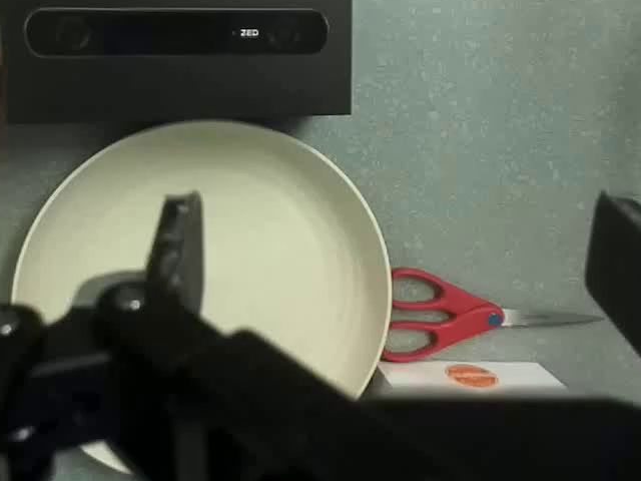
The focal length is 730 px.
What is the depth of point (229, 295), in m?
0.519
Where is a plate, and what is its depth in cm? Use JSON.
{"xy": [294, 248], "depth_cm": 52.1}
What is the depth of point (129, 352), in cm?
10.5
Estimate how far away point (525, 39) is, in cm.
52.5
